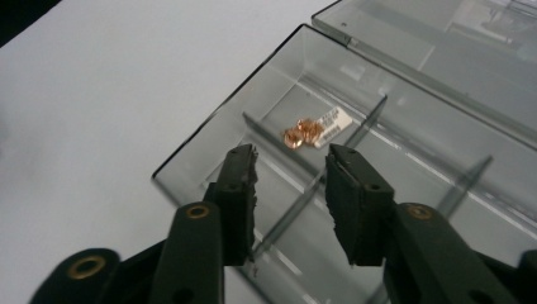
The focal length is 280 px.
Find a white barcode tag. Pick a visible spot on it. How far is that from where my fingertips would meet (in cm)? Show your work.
Where the fingertips would meet: pixel (289, 167), depth ≈ 11.2 cm
White barcode tag: pixel (336, 119), depth ≈ 17.9 cm
Forward = object depth − fingertip depth = 17.9 − 11.2 = 6.7 cm
Right of the fingertips ≈ 3.6 cm
Down from the fingertips ≈ -2.7 cm
Distance = √(forward² + right² + down²) = √(6.7² + 3.6² + (-2.7)²) = 8.1 cm
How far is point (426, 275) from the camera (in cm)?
5.2
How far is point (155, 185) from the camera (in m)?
0.19
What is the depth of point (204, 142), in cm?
15.6
